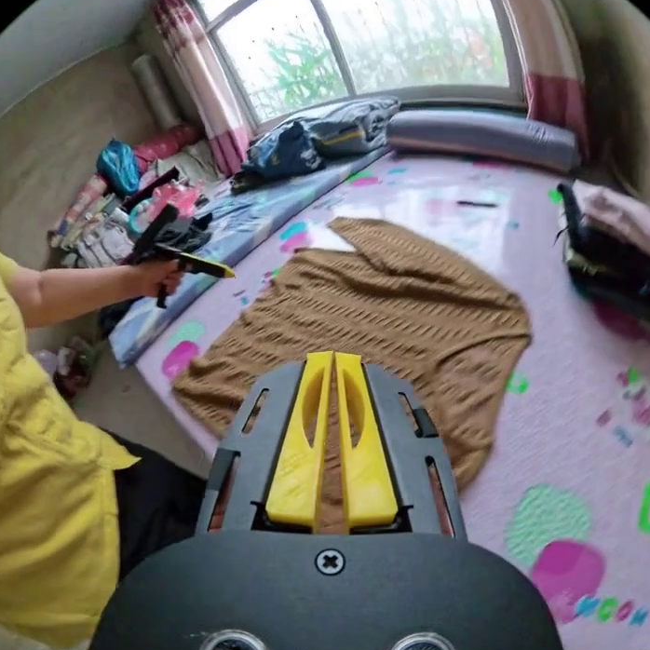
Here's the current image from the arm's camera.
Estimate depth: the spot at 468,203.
67.3 cm
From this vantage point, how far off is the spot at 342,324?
50.1 cm
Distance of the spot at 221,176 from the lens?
222.9 cm
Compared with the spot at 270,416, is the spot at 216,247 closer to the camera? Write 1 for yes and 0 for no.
0
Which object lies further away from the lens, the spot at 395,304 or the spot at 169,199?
the spot at 169,199
